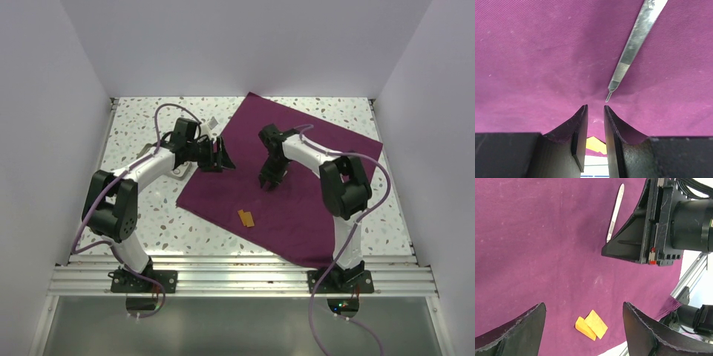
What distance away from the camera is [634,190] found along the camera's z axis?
1.104 ft

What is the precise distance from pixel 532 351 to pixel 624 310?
0.227 ft

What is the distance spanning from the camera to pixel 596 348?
33.2cm

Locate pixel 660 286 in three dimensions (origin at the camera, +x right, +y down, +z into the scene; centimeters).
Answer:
(17.2, 5.0, 47.5)

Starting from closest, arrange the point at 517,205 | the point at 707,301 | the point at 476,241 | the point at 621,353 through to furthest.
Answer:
1. the point at 476,241
2. the point at 517,205
3. the point at 621,353
4. the point at 707,301

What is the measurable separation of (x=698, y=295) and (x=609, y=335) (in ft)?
1.77

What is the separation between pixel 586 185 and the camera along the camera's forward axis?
26.2 cm

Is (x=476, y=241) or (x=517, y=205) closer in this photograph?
(x=476, y=241)

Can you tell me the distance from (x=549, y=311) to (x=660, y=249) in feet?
0.54

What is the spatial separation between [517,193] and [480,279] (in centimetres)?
9.9

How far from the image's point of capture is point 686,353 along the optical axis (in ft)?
0.16

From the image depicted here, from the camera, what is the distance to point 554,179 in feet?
0.75

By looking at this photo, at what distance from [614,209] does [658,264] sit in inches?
5.32

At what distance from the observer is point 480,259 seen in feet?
0.61

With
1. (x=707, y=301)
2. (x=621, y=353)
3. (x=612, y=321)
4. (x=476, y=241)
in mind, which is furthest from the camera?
(x=707, y=301)

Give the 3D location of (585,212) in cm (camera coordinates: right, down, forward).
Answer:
(-1.2, -7.8, 26.8)

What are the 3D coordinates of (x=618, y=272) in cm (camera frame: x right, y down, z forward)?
(4.6, 1.0, 34.4)

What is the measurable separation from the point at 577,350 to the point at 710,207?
0.880ft

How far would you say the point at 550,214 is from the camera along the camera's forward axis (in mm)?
230

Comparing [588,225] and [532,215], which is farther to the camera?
[588,225]

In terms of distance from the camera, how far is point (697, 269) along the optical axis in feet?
2.17

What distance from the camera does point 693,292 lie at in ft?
2.20

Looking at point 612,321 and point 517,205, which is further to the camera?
point 612,321
